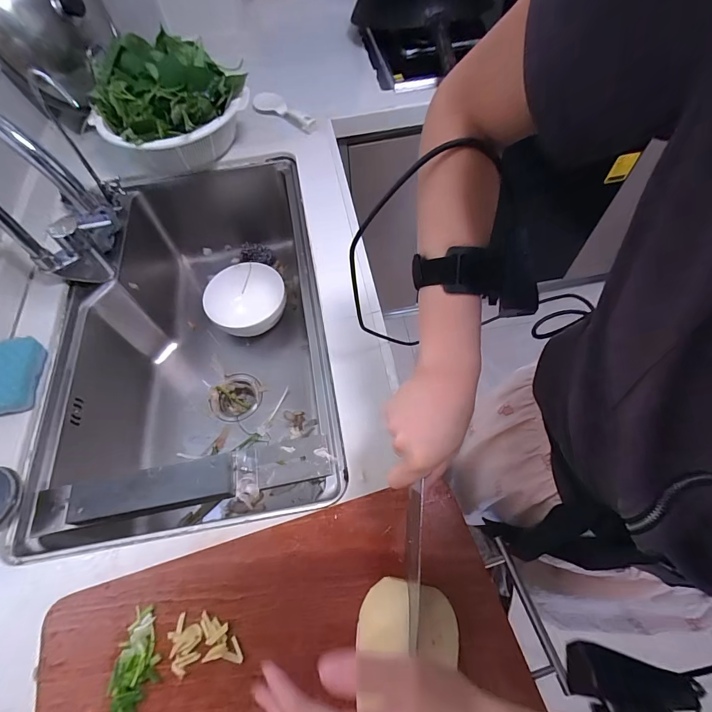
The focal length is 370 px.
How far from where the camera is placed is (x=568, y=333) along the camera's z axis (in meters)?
0.358

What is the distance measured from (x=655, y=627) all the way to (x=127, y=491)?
624 millimetres

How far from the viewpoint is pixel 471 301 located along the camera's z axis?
0.294 meters

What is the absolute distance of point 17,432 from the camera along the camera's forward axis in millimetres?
490

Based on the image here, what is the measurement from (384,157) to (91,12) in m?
0.691

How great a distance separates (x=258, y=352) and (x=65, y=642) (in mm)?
589

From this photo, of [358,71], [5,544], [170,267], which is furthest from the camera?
[358,71]

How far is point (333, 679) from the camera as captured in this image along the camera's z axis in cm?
19.6

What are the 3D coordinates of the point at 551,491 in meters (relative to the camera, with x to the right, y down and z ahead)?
(0.188, 0.131, 0.349)

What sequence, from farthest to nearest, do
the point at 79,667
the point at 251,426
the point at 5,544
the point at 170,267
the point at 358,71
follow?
1. the point at 358,71
2. the point at 170,267
3. the point at 251,426
4. the point at 5,544
5. the point at 79,667

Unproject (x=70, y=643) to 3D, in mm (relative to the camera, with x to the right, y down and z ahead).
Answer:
(-284, 286, 342)

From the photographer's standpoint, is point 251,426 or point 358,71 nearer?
point 251,426

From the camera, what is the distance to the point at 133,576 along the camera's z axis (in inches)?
14.63

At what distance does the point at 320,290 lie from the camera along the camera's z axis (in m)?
0.608

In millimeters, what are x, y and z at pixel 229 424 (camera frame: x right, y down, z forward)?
(-261, 142, 739)

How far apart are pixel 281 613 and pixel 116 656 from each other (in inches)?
6.39

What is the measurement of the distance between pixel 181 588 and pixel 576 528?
0.398 meters

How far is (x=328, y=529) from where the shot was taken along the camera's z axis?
1.259 ft

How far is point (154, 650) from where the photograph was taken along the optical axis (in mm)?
334

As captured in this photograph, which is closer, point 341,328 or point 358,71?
point 341,328

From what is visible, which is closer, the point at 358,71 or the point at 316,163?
the point at 316,163

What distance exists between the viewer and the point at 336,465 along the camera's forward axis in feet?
1.540

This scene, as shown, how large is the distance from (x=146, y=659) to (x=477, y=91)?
21.81 inches
